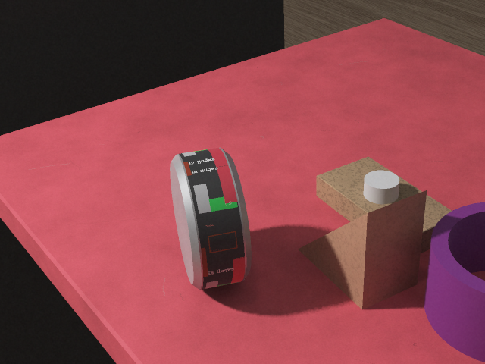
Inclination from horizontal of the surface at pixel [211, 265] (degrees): 84
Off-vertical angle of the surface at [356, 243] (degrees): 0
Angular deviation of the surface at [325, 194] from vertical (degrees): 0
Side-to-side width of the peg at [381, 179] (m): 0.025
